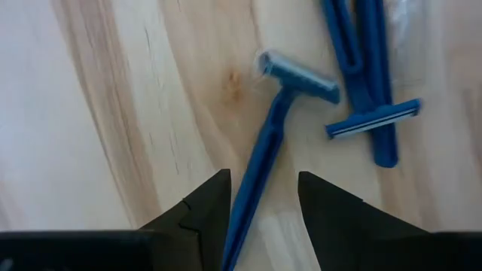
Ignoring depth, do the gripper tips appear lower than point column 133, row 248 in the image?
No.
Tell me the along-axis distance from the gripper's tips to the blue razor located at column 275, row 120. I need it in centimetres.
1.7 centimetres.
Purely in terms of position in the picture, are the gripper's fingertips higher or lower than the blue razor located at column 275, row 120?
Lower.
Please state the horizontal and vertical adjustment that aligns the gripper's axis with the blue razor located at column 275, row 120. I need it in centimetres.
Right 0.5 centimetres; up 2.3 centimetres.
